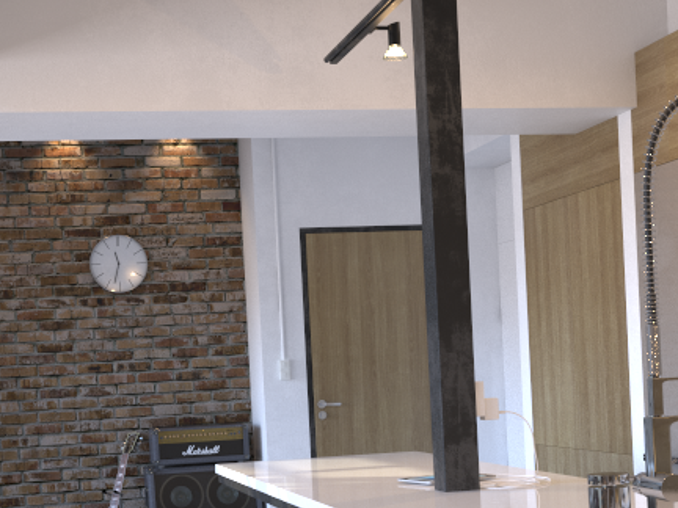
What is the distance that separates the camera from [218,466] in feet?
17.3

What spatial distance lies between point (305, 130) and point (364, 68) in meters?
0.51

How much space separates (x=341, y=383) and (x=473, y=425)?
480 cm

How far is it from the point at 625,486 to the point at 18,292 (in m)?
6.56

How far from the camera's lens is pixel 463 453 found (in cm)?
375

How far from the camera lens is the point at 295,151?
862cm

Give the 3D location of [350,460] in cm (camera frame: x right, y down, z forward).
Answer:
(4, 78, 521)

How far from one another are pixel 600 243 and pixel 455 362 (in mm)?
2486

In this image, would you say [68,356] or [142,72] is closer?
[142,72]

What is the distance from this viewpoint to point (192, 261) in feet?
29.1

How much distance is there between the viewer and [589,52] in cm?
571

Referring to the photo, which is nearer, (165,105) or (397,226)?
(165,105)

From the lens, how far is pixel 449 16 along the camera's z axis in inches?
152

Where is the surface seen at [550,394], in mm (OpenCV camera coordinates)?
(1013, 674, 6660)

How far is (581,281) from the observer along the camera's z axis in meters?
6.29

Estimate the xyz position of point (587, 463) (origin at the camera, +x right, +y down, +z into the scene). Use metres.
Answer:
(1.12, 0.95, 6.24)

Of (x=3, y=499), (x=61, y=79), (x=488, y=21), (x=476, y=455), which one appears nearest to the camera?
(x=476, y=455)

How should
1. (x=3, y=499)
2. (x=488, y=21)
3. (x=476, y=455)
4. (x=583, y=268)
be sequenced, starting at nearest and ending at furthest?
(x=476, y=455) → (x=488, y=21) → (x=583, y=268) → (x=3, y=499)

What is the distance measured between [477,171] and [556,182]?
7.70 feet

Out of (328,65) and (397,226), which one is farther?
(397,226)

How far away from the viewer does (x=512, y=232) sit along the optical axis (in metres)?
8.62

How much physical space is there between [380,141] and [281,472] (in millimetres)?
4284

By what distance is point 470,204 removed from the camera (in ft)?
29.1
